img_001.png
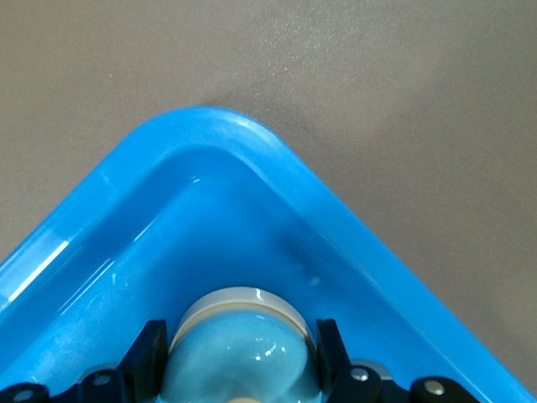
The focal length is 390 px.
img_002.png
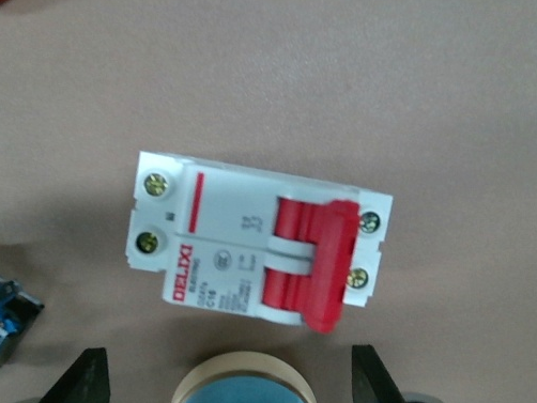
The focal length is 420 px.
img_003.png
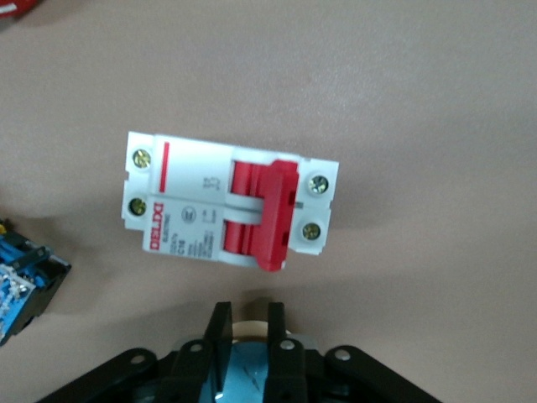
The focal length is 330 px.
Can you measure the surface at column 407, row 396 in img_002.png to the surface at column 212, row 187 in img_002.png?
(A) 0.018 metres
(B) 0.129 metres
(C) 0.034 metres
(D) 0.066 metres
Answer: B
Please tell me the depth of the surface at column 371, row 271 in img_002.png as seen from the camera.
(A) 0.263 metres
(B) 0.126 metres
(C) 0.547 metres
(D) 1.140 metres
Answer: B
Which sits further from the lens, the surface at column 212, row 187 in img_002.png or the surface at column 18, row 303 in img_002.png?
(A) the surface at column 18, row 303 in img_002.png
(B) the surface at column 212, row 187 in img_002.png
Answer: A
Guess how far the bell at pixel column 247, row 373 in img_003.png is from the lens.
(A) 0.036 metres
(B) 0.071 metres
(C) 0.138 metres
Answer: C
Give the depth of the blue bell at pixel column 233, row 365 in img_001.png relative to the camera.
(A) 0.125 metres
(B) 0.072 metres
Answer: A
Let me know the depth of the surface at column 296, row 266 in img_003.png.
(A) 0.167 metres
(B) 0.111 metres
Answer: A
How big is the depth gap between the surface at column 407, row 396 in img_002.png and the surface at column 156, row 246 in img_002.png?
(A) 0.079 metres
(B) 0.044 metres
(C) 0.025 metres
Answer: B
